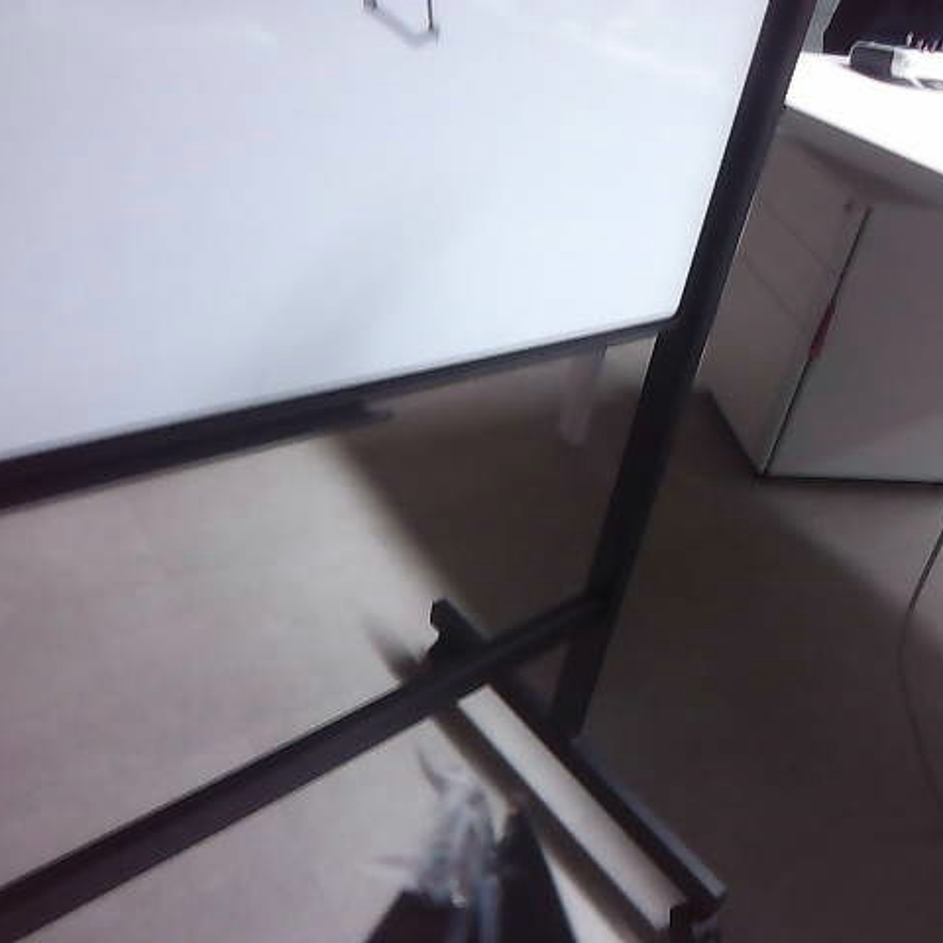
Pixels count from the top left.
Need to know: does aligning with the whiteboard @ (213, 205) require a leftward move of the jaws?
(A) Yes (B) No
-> (A) Yes
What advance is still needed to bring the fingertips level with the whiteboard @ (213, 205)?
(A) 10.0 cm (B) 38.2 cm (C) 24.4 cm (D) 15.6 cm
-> (B) 38.2 cm
